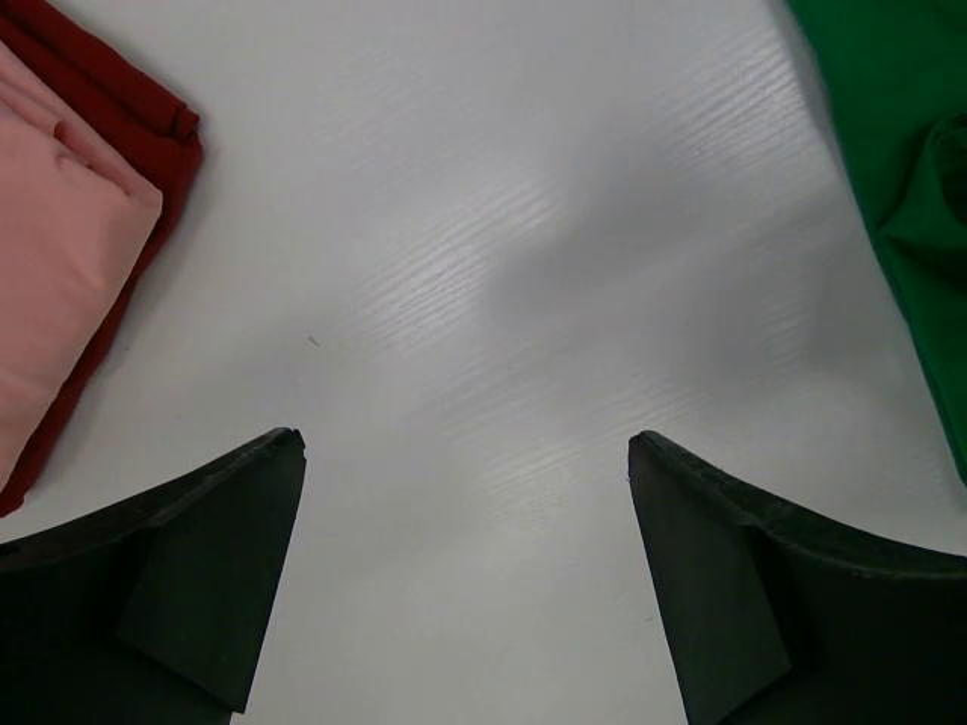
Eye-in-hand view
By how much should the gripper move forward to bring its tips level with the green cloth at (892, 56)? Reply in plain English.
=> Projected onto the approach axis, the distance from the fingertips to the green cloth at (892, 56) comes to 151 mm.
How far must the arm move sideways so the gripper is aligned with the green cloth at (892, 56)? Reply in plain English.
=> The side offset from the fingertips to the green cloth at (892, 56) works out to 160 mm to the right.
